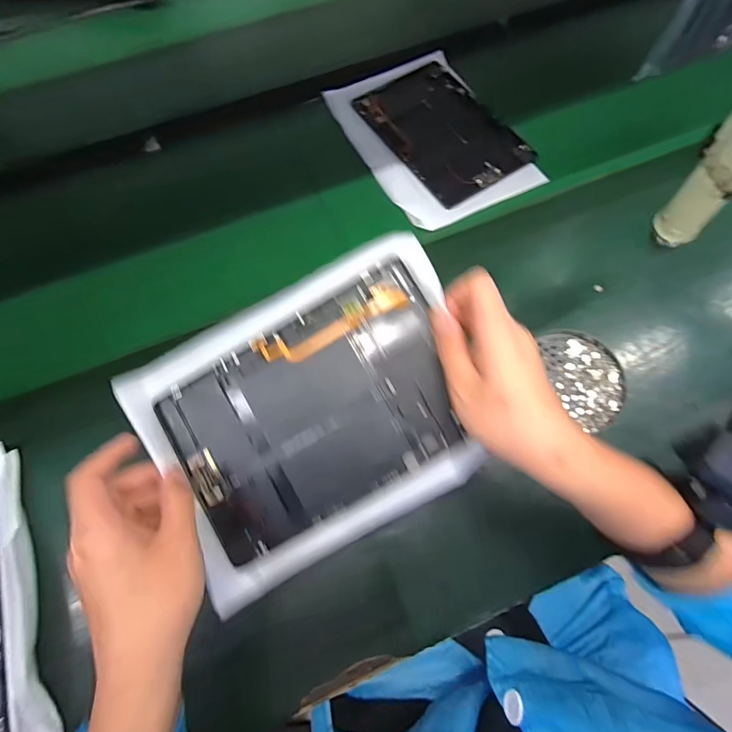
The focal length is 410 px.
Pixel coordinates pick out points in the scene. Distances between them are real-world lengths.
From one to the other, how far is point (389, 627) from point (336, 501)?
15.8 centimetres

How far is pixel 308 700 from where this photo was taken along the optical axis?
1.229 ft

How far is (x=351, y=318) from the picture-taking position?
13.03 inches

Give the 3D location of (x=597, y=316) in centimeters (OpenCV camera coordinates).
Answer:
(31.1, -6.6, 55.0)

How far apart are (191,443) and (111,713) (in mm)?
174

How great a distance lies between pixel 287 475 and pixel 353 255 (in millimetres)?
189

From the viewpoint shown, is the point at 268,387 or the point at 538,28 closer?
the point at 268,387

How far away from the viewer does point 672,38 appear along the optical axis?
0.37 m

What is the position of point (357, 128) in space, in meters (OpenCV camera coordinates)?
(-0.012, -0.336, 0.582)

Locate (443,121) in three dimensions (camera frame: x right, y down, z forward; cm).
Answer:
(11.1, -34.9, 58.7)

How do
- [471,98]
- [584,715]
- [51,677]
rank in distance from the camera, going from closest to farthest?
[584,715] < [51,677] < [471,98]

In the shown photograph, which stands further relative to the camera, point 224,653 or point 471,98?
point 471,98

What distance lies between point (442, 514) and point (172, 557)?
10.33 inches

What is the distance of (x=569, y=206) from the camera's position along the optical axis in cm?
50.8

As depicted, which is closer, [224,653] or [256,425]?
[256,425]

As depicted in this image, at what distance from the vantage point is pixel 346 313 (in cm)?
33.1

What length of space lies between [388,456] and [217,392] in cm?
15.1

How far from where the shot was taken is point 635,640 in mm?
433

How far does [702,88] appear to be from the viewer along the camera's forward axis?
0.48 m

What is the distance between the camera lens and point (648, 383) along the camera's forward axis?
0.47m

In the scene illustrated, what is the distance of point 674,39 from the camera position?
1.200 ft

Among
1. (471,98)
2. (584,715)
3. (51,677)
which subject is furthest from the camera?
(471,98)

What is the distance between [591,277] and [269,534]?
19.59 inches
